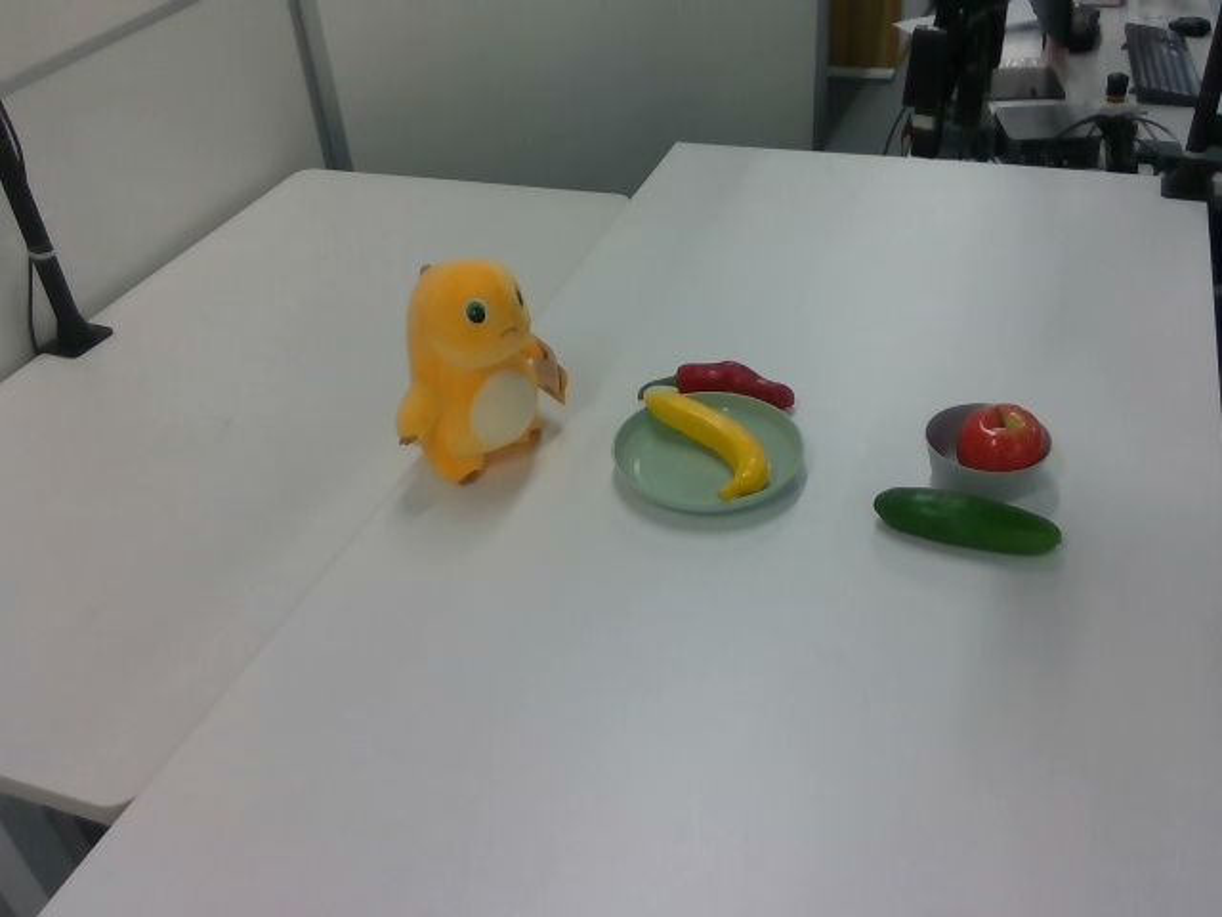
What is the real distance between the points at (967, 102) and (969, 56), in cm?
8.9
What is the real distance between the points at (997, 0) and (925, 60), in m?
0.07
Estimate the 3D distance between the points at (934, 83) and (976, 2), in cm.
6.6
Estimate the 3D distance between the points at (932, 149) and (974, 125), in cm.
9.3
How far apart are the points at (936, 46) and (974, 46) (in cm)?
5.1
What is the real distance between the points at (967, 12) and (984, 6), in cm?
1.4
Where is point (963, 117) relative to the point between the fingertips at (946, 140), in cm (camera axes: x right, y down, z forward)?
2.2, -2.7, 2.6
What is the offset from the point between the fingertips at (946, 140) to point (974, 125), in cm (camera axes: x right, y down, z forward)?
3.1, -2.0, 2.4
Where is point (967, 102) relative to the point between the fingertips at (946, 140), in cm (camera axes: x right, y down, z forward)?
2.3, -3.8, 1.8
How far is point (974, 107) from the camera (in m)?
0.99
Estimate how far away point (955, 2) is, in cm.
88.3
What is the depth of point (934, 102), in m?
0.89
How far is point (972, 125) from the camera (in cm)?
100.0
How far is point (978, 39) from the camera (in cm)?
90.8
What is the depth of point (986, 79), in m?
0.98
